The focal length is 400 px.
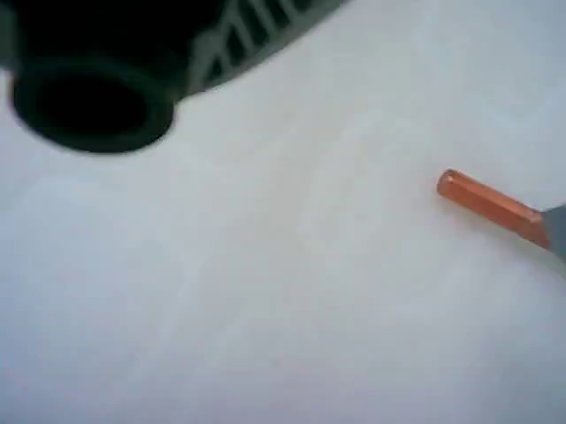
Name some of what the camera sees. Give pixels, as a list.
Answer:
- dark sleeve (87, 111)

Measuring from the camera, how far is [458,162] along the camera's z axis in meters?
0.254

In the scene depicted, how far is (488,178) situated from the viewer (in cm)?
25.3

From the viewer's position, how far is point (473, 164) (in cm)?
25.3
